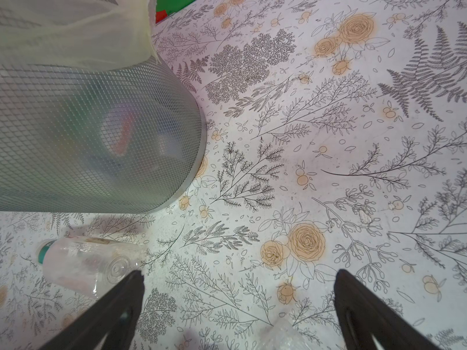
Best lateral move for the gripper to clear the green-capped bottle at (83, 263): right.
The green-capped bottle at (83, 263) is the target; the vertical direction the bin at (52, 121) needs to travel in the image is down.
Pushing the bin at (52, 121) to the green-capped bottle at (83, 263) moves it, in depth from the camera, farther
